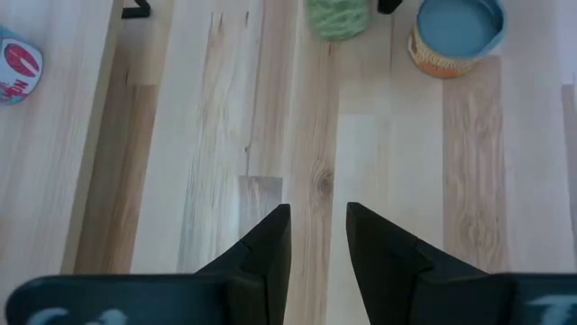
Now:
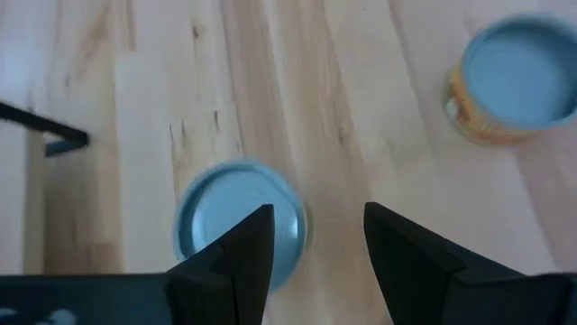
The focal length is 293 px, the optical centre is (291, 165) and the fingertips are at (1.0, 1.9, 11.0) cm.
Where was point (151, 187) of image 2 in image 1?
[189, 56]
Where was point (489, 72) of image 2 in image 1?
[437, 20]
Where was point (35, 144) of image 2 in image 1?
[118, 5]
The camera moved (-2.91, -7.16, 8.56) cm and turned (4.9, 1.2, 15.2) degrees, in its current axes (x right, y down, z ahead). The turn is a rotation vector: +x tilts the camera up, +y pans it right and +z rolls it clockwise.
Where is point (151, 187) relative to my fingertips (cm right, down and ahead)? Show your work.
Match in image 1: (189, 56)
Lens distortion: small
Corrected for the turn = (189, 56) rotated by (-4.9, -1.2, -15.2) degrees = (163, 113)
Shift in y = 113 - 187 = -74 px
Pixels from centre = 113 - 165 = -52 px
Depth = (focal length · move down - pixels from centre · move ahead) / shift = (293 · (-7.16) - (-52) · 8.56) / (-74) = (-2097.88 - (-445.12)) / (-74) = -1652.76 / (-74) = 22.3 cm
Right of the camera = (x - centre x) · depth / focal length = (151 - 291) · 22.3 / 293 = -10.7 cm
Down from the camera = (y - centre y) · depth / focal length = (187 - 165) · 22.3 / 293 = 1.7 cm
From the fingertips = (right, down, depth) - fingertips = (-10.7, 1.7, 22.3) - (1.0, 1.9, 11.0) = (-11.7, -0.2, 11.3) cm
Would the fingertips close on that exact spot? no
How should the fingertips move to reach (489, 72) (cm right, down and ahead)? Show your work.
Match in image 1: (437, 20)
Lens distortion: small
Corrected for the turn = (437, 20) rotated by (-4.9, -1.2, -15.2) degrees = (386, 21)
Shift in x = 386 - 489 = -103 px
Pixels from centre = 386 - 291 = 95 px
Depth = (focal length · move right - pixels from centre · move ahead) / shift = (293 · (-2.91) - 95 · 8.56) / (-103) = (-852.63 - 813.2) / (-103) = -1665.83 / (-103) = 16.2 cm
Right of the camera ≈ 11.1 cm
Down from the camera ≈ -5.2 cm
From the fingertips = (right, down, depth) - fingertips = (11.1, -5.2, 16.2) - (1.0, 1.9, 11.0) = (10.1, -7.1, 5.2) cm
Would the fingertips close on that exact spot? no
